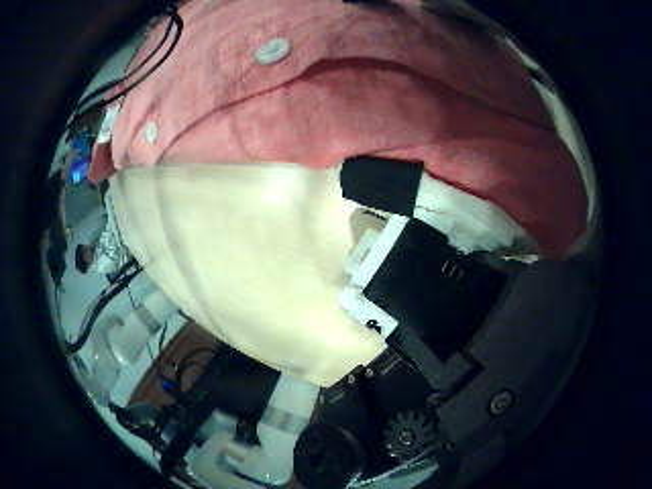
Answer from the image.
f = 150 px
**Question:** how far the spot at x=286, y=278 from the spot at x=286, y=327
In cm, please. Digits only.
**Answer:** 6.9

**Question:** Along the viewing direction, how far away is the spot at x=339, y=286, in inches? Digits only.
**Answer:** 3.5

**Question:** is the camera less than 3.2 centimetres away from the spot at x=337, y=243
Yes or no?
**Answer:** no

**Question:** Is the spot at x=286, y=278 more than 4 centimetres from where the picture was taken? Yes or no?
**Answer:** yes

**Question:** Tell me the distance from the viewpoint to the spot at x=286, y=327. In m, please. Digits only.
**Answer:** 0.133

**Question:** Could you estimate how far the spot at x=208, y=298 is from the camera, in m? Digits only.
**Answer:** 0.165

